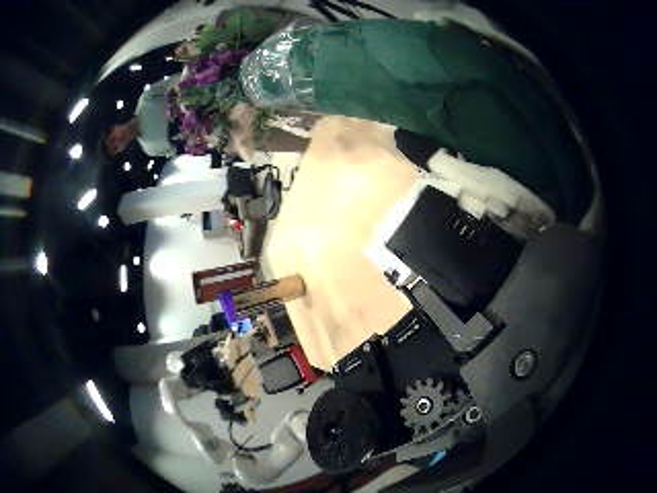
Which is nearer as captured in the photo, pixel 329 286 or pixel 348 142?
pixel 348 142

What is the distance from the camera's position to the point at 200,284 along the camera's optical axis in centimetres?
304.1

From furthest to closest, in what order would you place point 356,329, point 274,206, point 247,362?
point 274,206 → point 356,329 → point 247,362

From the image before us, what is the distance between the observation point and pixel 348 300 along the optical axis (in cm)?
42.1

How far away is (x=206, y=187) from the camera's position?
258.8 centimetres

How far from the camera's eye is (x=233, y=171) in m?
1.312

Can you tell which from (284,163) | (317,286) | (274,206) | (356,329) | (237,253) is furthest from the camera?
(237,253)

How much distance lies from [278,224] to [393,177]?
1.990 feet

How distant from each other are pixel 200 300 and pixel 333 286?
393.9 cm

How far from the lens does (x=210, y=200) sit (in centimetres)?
275.0

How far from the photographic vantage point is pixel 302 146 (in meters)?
1.014

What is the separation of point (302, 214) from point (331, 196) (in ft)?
0.555

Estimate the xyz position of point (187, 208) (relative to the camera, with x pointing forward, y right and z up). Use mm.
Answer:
(2649, -2933, 741)

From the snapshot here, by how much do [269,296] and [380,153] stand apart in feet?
1.743

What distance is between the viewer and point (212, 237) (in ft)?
11.904

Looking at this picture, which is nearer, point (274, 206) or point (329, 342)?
point (329, 342)

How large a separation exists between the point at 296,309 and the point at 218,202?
3285 mm

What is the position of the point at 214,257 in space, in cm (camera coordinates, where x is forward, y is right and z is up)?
(352.9, -282.1, -39.0)

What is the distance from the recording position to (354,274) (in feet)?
1.277

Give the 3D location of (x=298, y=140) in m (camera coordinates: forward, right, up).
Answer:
(0.962, -0.173, 0.710)

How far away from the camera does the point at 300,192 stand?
0.542 meters

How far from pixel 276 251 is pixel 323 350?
55.1cm

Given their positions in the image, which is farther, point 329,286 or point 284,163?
point 284,163
